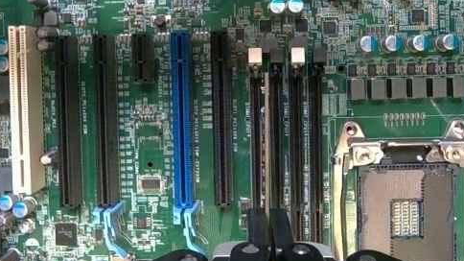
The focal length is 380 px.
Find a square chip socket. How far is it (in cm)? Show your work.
Position in the image: (408, 204)
Endpoints: (358, 216), (453, 218)
Size in the image = √((453 − 358)² + (218 − 216)²) = 95 px
True size ≈ 5.0 cm
Distance from the camera = focal length × true size ÷ size in the image = 380 × 5.0 ÷ 95 = 20.0 cm
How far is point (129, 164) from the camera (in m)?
0.20
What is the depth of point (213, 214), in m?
0.20
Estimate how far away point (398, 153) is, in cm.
19.6
